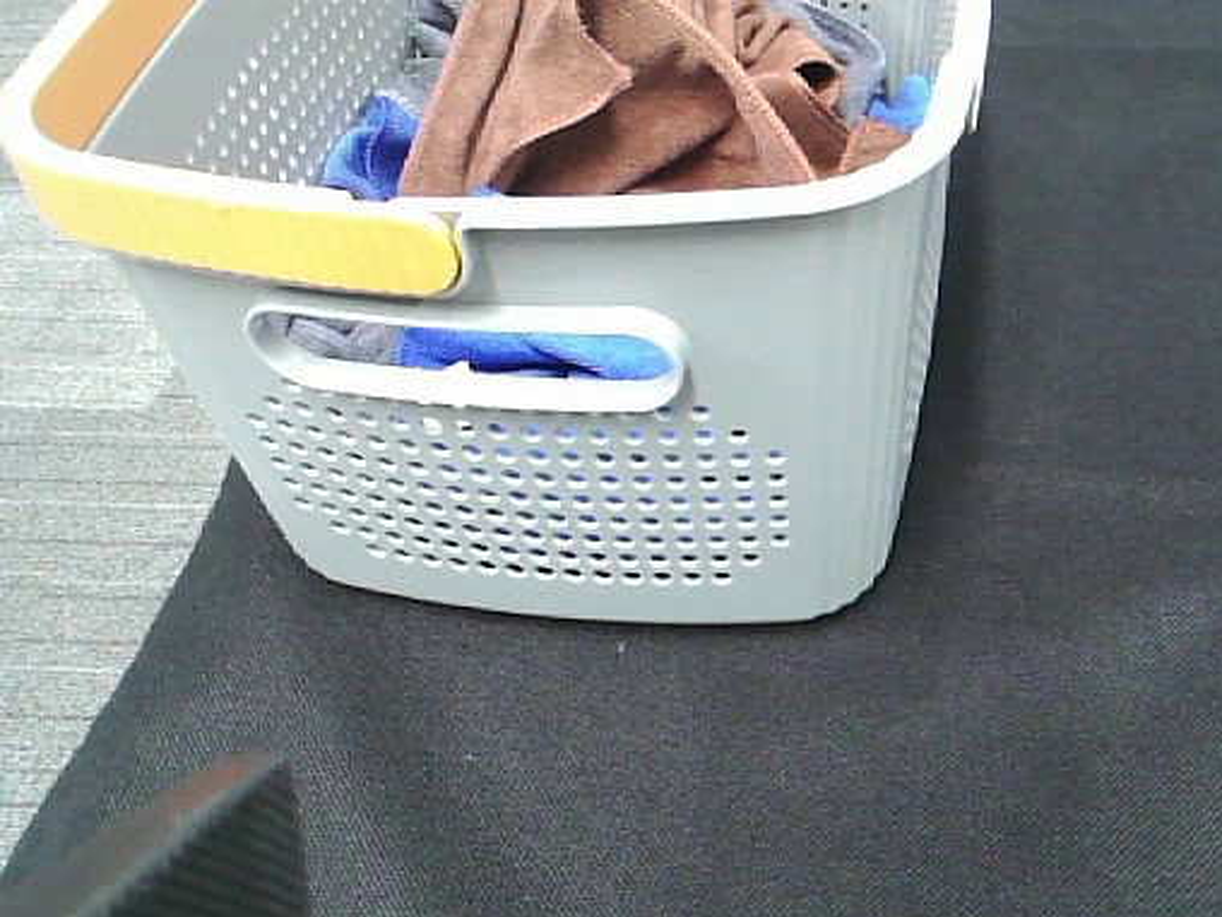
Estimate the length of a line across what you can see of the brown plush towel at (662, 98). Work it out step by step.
True size ~ 18.5 cm
Edge pixels: (429, 98), (852, 98)
Size in the image = 852 - 429 = 423 px
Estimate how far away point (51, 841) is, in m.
0.39
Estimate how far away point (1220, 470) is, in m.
0.47
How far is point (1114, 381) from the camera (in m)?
0.50
